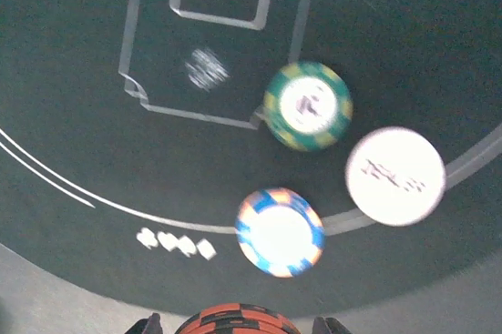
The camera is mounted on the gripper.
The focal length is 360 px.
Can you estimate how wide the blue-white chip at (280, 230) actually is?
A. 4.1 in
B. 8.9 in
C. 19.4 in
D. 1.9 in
D.
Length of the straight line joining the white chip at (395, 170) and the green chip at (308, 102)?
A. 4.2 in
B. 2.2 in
B.
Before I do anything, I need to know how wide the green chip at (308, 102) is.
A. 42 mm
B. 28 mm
A.
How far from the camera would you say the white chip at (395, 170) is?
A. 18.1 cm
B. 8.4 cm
A.
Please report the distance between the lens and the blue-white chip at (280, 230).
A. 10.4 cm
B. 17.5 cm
B.
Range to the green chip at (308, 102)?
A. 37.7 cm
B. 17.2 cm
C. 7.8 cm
B.
